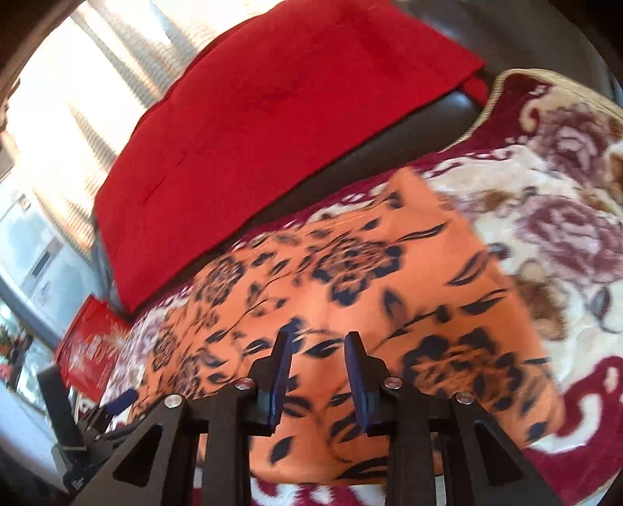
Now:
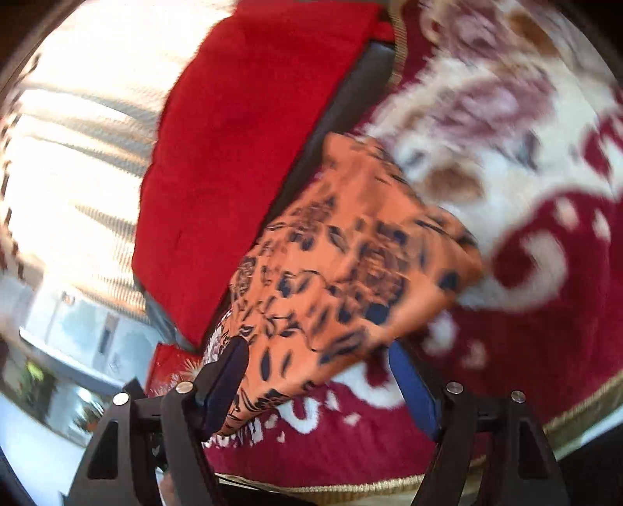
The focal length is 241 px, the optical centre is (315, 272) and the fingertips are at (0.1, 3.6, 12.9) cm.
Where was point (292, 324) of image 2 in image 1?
[297, 396]
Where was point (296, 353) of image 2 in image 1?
[303, 444]
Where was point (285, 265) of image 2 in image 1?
[298, 305]
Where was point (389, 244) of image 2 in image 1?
[490, 367]
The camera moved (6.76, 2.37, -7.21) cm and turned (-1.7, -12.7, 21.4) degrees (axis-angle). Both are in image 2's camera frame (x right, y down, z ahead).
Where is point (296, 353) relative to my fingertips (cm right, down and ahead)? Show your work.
In image 1: (303, 444)
Lens distortion: too large to triangulate
Estimated depth ≈ 16.5 cm
Right of the camera ≈ -1.4 cm
Down from the camera ≈ 5.8 cm
From the fingertips = (right, down, depth) - fingertips = (-1.4, 5.8, 16.5) - (0.1, 3.6, 12.9) = (-1.5, 2.2, 3.6) cm
Between the fingers? no
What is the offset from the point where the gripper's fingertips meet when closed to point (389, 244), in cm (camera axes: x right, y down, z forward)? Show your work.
In image 1: (490, 367)
Lens distortion: too large to triangulate
Estimated depth ≈ 13.0 cm
Right of the camera = (x - centre x) * depth / focal length = (389 - 315) * 13.0 / 241 = 4.0 cm
Down from the camera = (y - centre y) * depth / focal length = (244 - 272) * 13.0 / 241 = -1.5 cm
From the fingertips = (right, down, depth) - fingertips = (4.0, -1.5, 13.0) - (0.1, 3.6, 12.9) = (3.9, -5.1, 0.1) cm
Between the fingers? no
